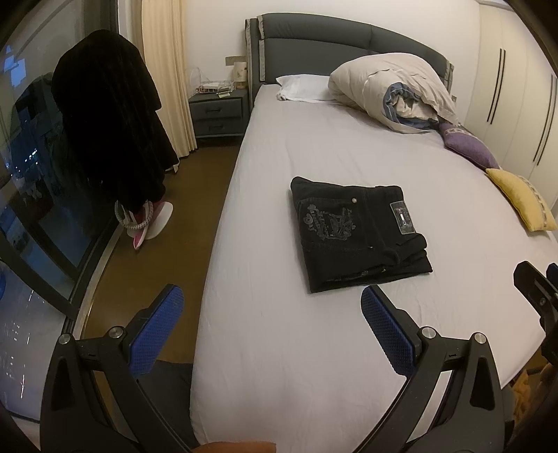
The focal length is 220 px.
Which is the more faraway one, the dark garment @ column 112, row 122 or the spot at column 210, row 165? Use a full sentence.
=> Between the spot at column 210, row 165 and the dark garment @ column 112, row 122, the one that lies farther from the camera is the spot at column 210, row 165.
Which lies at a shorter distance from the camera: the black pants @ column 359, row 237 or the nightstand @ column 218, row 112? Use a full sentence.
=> The black pants @ column 359, row 237 and the nightstand @ column 218, row 112 differ in depth, and the closer of them is the black pants.
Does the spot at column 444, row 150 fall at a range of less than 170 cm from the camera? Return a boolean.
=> True
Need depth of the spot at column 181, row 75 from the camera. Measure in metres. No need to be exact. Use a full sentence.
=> From where the picture was taken, the spot at column 181, row 75 is about 1.40 m away.
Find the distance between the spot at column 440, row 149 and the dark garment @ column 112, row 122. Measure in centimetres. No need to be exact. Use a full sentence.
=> Measured in 3D, the distance from the spot at column 440, row 149 to the dark garment @ column 112, row 122 is 160 cm.
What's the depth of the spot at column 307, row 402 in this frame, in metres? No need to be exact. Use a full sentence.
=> Relative to the camera, the spot at column 307, row 402 sits at a depth of 0.25 m.
